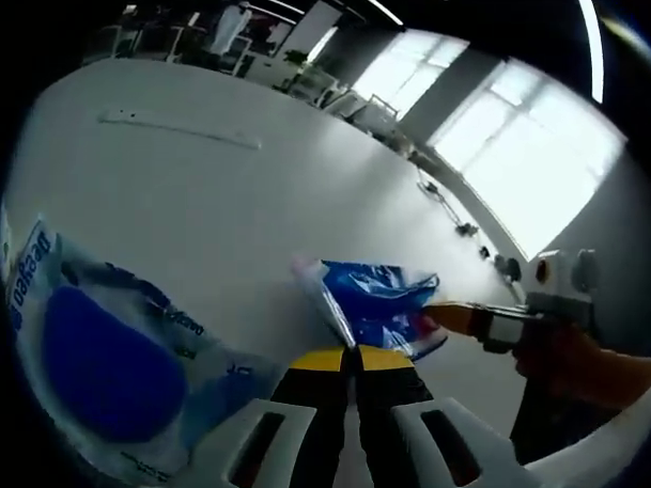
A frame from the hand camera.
For my depth test, please say which of the spot at pixel (x=288, y=79) and the spot at pixel (x=157, y=261) is the farther object. Answer in JSON.
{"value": "spot at pixel (x=288, y=79)"}
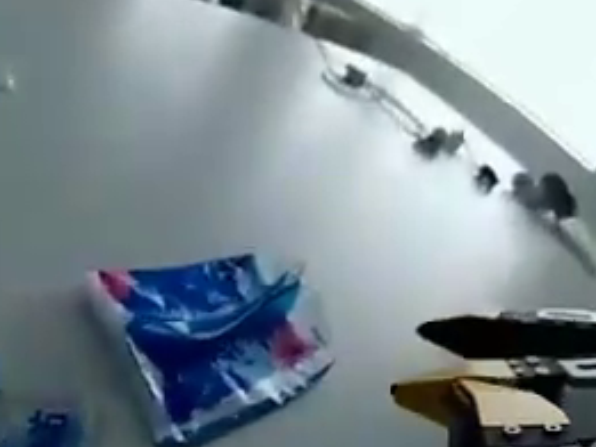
For my depth test, please say which of the spot at pixel (x=309, y=299) and the spot at pixel (x=510, y=354) is the farther object. Answer in JSON.
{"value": "spot at pixel (x=309, y=299)"}
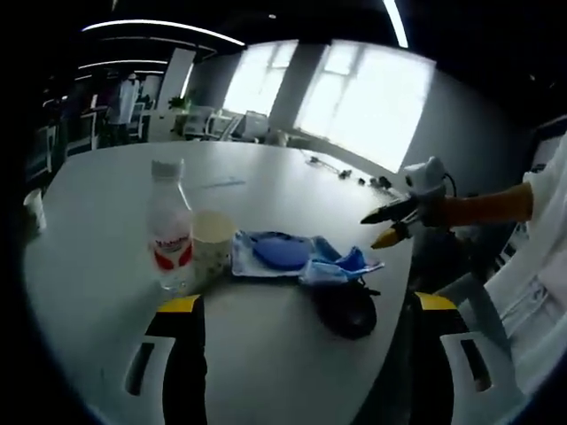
For my depth test, please say which of the spot at pixel (x=255, y=60) and the spot at pixel (x=214, y=88) is the farther object. Answer in JSON.
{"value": "spot at pixel (x=214, y=88)"}
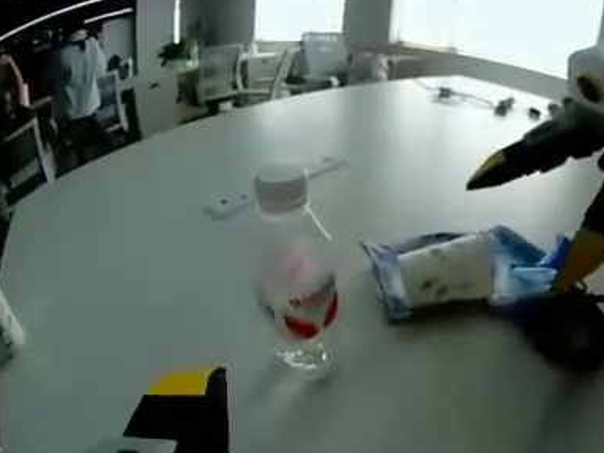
For my depth test, please say which of the spot at pixel (x=300, y=411) and the spot at pixel (x=372, y=62) is the farther object. Answer in JSON.
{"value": "spot at pixel (x=372, y=62)"}
